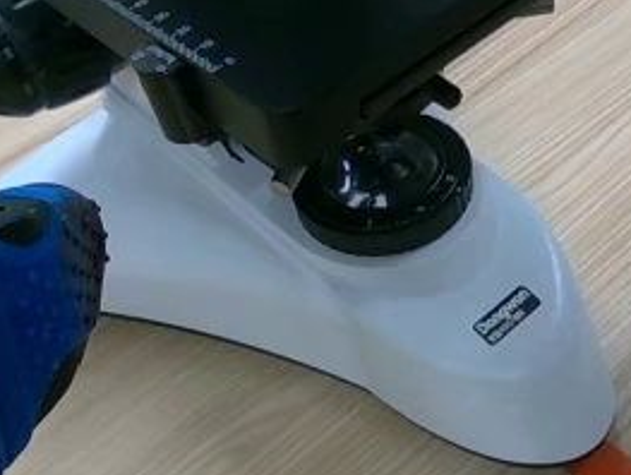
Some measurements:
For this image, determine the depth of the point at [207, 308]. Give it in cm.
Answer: 36.9 centimetres.
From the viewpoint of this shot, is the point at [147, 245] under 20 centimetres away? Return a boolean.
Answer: False
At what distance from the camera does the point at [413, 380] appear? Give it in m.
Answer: 0.318 metres.
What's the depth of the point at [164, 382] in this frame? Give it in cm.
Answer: 39.3 centimetres.
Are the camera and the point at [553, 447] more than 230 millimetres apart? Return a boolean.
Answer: True
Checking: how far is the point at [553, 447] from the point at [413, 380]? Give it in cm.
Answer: 5.3 centimetres.
